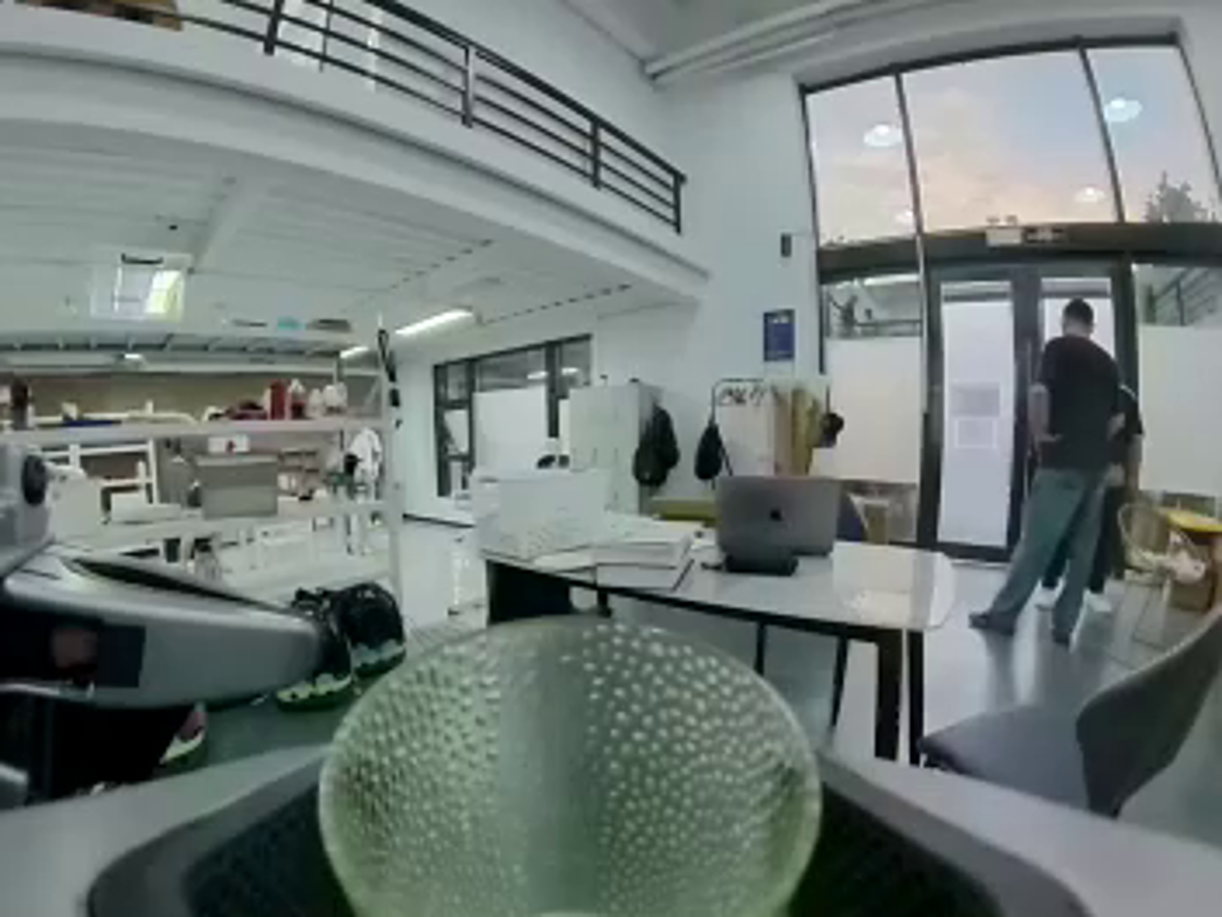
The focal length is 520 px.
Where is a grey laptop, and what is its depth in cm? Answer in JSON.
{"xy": [772, 522], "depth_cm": 125.6}
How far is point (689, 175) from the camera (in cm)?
482.1
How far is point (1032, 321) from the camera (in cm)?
328.7
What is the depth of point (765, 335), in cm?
457.0
